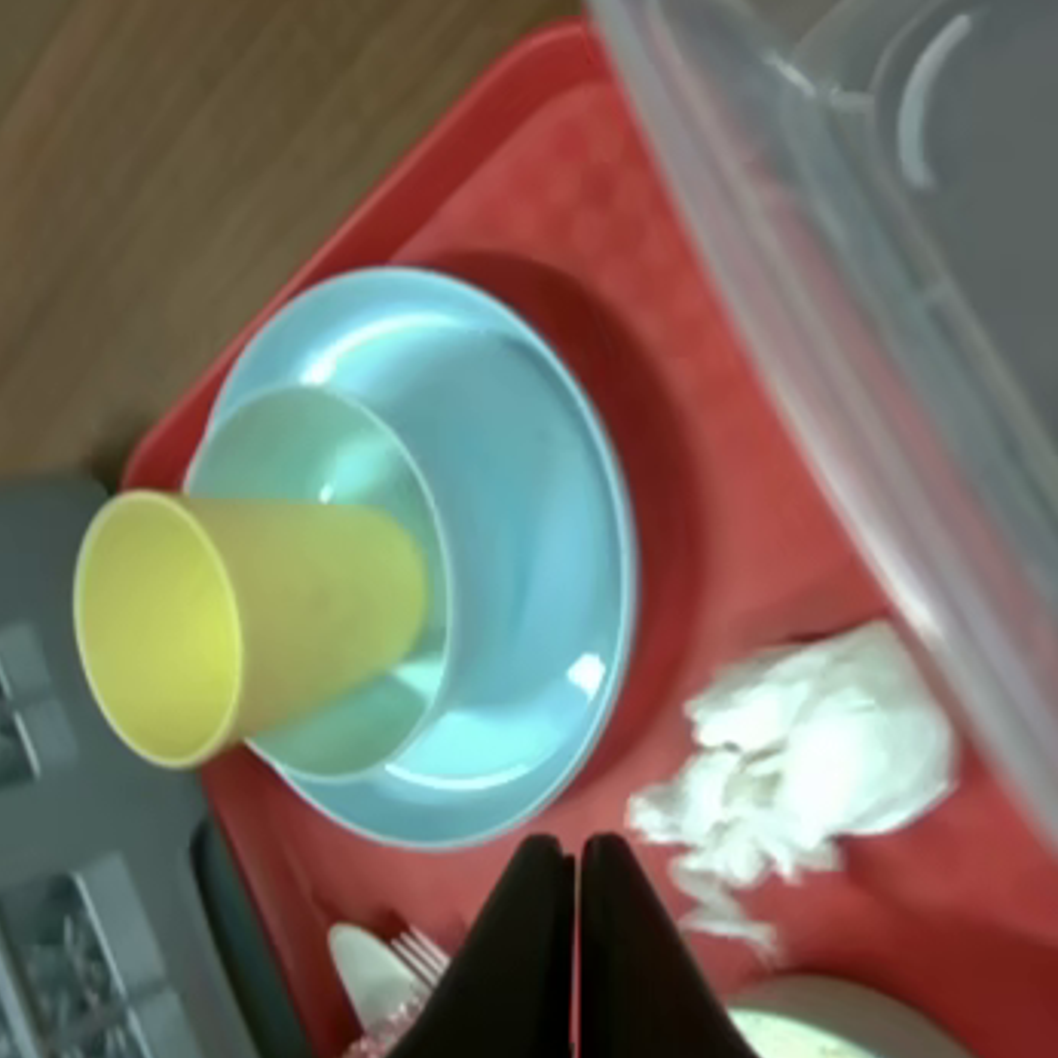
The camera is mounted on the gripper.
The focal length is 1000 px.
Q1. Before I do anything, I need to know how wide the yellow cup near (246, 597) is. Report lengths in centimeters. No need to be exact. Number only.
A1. 6

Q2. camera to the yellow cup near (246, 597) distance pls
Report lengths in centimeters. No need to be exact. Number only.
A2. 25

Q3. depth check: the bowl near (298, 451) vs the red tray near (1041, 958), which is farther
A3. bowl

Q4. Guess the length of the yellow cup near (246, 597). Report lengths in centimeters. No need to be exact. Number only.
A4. 10

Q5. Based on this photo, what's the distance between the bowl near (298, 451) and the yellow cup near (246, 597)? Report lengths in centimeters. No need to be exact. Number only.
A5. 8

